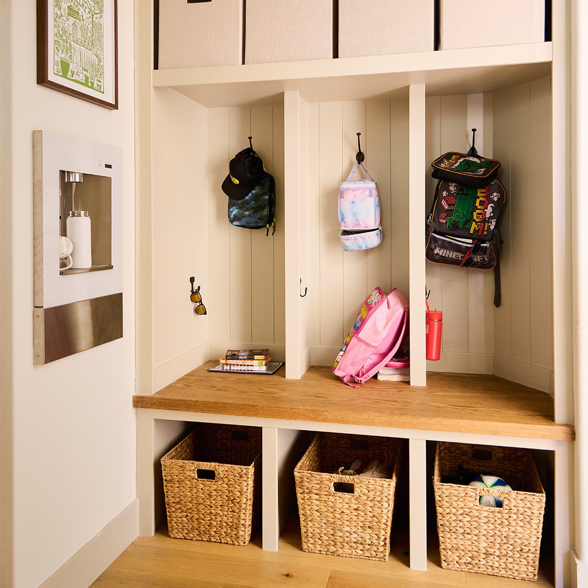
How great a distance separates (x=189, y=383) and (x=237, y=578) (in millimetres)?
848

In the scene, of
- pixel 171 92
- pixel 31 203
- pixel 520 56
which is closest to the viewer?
pixel 31 203

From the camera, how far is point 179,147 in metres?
2.68

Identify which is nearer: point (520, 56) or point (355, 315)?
point (520, 56)

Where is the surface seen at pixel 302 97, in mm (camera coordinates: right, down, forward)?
(41, -929, 2707)

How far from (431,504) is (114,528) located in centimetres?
147

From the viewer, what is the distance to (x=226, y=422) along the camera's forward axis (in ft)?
7.75

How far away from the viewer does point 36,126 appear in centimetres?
181

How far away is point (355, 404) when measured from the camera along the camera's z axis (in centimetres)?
232

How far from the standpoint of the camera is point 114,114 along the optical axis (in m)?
2.27

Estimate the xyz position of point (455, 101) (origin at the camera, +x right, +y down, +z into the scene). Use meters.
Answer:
(0.77, -0.92, 2.74)

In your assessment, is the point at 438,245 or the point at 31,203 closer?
the point at 31,203

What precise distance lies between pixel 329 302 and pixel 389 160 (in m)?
0.77

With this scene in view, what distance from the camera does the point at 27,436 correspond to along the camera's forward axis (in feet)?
5.87

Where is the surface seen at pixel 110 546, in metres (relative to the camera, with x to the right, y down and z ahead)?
(-0.72, 0.99, 2.25)

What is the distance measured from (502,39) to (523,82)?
407 millimetres

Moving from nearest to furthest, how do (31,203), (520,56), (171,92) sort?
1. (31,203)
2. (520,56)
3. (171,92)

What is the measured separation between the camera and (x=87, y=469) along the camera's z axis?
213 cm

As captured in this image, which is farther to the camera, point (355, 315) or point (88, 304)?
point (355, 315)

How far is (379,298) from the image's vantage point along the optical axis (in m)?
2.73

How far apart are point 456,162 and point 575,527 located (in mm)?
1576

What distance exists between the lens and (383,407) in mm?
2256

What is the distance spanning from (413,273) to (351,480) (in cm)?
91
